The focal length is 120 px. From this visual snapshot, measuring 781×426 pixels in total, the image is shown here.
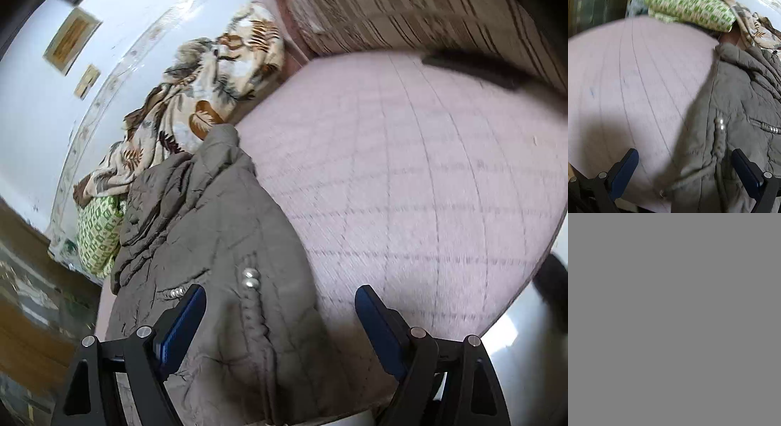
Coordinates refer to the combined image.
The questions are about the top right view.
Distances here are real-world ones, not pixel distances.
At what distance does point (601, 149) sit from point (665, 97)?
11.0 centimetres

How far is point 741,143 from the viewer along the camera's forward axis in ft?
0.393

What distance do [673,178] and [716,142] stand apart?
0.193 ft

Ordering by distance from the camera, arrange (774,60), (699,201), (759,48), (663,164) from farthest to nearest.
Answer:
(759,48)
(774,60)
(663,164)
(699,201)

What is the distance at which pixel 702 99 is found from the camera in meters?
0.160

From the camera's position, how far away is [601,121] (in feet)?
0.410

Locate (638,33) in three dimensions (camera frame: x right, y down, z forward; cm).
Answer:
(-12.7, -25.0, 34.5)

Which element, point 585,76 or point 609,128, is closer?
point 609,128

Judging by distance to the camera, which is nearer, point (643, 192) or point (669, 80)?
point (643, 192)

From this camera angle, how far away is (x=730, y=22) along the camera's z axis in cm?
42.8

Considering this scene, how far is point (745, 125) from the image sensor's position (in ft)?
0.469

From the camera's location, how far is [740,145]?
118 millimetres

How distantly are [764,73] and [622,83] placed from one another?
0.349m

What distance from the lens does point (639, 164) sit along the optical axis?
0.363ft

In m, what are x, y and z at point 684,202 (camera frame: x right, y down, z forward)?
(0.006, 0.077, 0.075)

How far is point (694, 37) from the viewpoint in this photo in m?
0.464

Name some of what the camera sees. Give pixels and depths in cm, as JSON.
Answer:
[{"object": "pink bed cover", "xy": [623, 79], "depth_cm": 17.6}, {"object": "grey-brown quilted coat", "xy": [750, 110], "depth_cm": 16.9}]

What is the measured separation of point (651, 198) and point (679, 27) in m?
0.663
